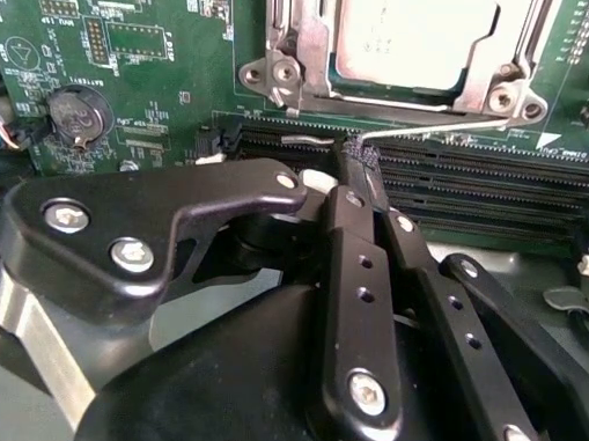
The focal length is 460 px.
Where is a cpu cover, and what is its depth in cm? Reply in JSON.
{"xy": [307, 21], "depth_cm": 13.6}
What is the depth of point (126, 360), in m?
0.067
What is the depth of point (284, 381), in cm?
6.8
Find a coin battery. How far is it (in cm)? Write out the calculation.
Pixel: (74, 114)
Endpoints: (63, 87), (95, 142)
Size in the image = sqrt((95 - 63)**2 + (142 - 87)**2) = 64 px
True size ~ 2.2 cm
Depth = focal length * true size / size in the image = 460 * 2.2 / 64 = 15.8 cm
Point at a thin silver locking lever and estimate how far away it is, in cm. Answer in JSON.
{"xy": [442, 131], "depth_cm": 15.9}
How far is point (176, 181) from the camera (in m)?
0.094
